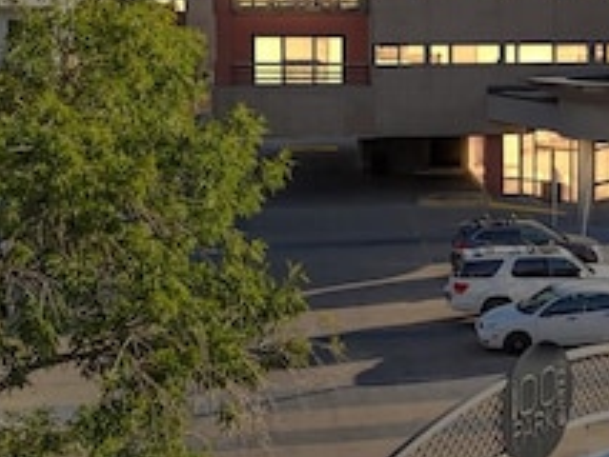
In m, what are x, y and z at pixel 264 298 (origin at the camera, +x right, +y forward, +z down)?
(-0.34, 11.26, 0.62)

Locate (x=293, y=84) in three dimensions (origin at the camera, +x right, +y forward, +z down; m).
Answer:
(-0.42, 48.57, -5.76)

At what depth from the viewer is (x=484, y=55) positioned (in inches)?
1902

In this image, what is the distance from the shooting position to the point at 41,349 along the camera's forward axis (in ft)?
32.4

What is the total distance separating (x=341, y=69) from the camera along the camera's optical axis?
4880cm

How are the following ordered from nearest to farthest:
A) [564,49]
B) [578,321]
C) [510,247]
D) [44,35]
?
1. [44,35]
2. [578,321]
3. [510,247]
4. [564,49]

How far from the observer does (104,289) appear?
10108mm

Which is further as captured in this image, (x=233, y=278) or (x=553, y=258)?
(x=553, y=258)

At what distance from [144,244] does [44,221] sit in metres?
0.76

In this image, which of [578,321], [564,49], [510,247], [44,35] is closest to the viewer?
[44,35]

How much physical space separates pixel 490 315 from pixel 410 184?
24972 millimetres

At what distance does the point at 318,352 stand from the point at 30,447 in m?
18.8

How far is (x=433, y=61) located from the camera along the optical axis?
4834 cm

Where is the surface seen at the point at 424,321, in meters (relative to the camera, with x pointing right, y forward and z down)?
(2.96, 29.83, 2.27)

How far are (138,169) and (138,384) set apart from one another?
1738mm

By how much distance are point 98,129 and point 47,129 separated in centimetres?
39

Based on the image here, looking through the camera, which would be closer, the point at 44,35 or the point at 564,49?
the point at 44,35

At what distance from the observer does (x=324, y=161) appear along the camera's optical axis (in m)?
60.8

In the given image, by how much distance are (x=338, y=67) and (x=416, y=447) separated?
1514 inches

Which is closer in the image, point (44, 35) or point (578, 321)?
point (44, 35)

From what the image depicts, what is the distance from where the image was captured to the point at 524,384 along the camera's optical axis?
11.1 meters

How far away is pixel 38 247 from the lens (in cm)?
979

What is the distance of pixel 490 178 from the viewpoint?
49.0 metres
